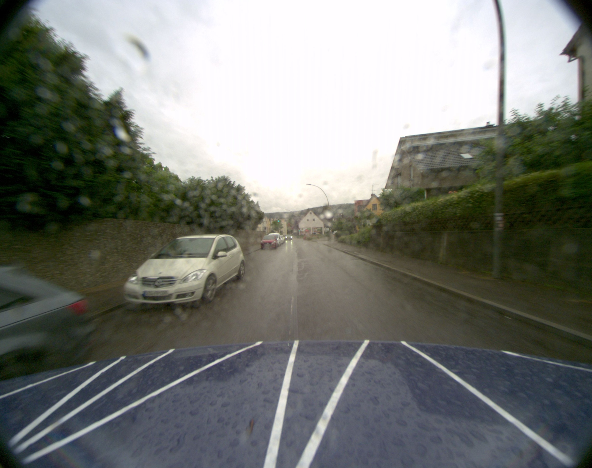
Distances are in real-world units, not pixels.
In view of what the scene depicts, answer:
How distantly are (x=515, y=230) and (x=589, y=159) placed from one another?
11.9 ft

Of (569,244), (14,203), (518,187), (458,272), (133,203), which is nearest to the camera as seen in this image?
(14,203)

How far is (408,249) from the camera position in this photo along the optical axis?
1077 centimetres

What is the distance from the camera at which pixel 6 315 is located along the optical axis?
1.68m

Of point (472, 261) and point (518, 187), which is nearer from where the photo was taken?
point (518, 187)

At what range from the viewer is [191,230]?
12.7 meters

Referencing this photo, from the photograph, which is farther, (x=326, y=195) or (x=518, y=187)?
(x=326, y=195)

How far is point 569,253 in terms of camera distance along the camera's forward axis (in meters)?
4.39

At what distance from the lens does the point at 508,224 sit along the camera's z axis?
5.75 metres

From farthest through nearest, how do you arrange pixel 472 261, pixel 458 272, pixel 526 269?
1. pixel 458 272
2. pixel 472 261
3. pixel 526 269

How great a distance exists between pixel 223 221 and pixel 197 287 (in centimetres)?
1100

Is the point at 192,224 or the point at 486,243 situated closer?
the point at 486,243

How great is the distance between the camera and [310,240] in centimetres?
4405

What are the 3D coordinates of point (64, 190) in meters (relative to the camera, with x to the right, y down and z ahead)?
(-4.99, -0.97, 4.47)

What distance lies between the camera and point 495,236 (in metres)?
5.99

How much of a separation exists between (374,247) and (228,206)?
35.8ft

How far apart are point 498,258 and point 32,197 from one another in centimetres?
1146

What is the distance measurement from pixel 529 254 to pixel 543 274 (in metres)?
0.55

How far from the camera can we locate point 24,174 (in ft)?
12.8

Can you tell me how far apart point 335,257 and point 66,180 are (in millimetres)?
12657

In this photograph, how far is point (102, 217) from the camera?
21.0 ft

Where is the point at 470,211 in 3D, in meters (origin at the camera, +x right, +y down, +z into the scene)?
(5.85, -0.86, 7.03)

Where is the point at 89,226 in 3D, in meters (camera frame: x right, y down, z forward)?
(-6.47, -0.31, 6.47)
